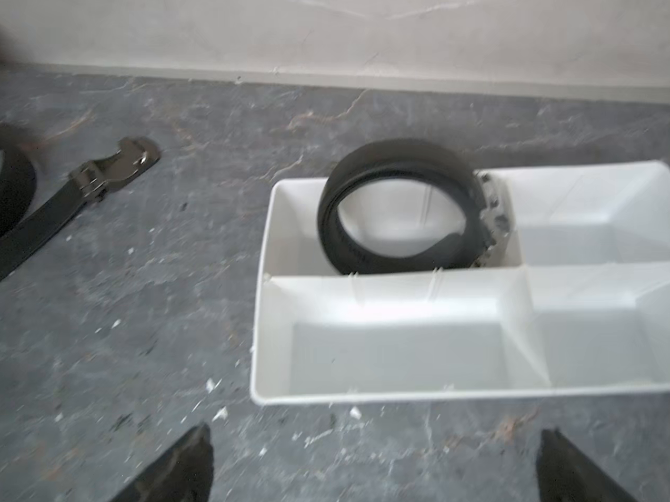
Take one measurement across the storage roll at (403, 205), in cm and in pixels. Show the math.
Actual size ≈ 12.7 cm
Edges: (317, 212), (485, 199)
Size in pixels = √((485 − 317)² + (212 − 199)²) = 169 px
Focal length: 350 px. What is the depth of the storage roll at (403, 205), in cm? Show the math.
Distance from the camera = focal length × actual size ÷ size in pixels = 350 × 12.7 ÷ 169 = 26.3 cm
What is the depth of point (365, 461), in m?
0.28
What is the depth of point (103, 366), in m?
0.31
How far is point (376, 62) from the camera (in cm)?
43.8
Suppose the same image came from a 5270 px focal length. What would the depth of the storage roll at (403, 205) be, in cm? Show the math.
Distance from the camera = focal length × actual size ÷ size in pixels = 5270 × 12.7 ÷ 169 = 396.0 cm
